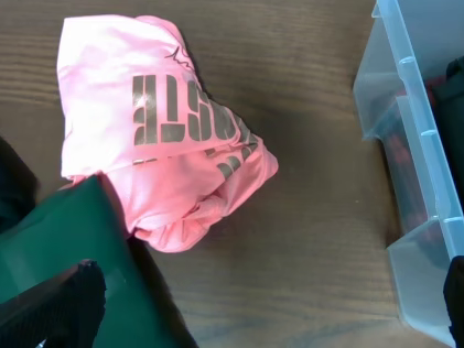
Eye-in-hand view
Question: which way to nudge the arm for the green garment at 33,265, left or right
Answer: left

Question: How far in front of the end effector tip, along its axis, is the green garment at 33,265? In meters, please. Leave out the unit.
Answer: 0.115

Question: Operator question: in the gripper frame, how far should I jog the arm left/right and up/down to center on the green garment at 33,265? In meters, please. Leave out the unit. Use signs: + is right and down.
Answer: [-0.162, 0.109]

